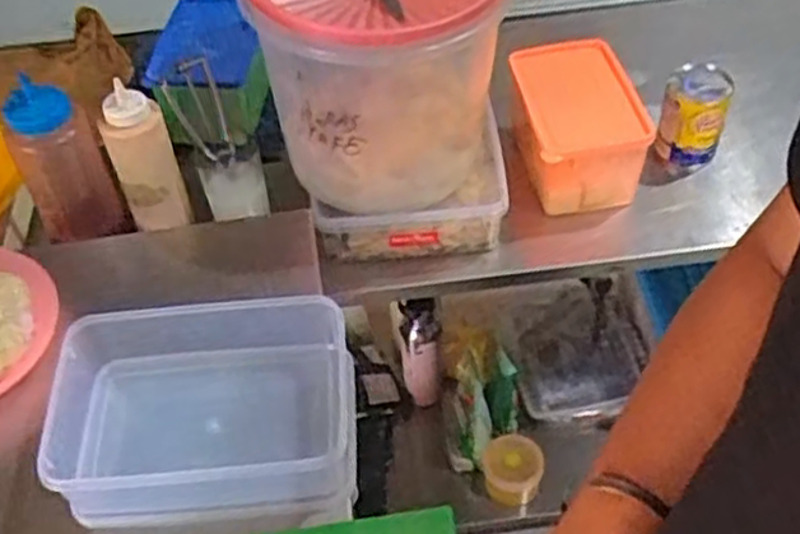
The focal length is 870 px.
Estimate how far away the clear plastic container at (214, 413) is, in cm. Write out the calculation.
Opposite edges: (46, 413), (356, 413)
True size ≈ 26.4 cm
Apparent size = 356 - 46 = 310 px
Distance = focal length × true size / apparent size = 870 × 26.4 / 310 = 74.1 cm
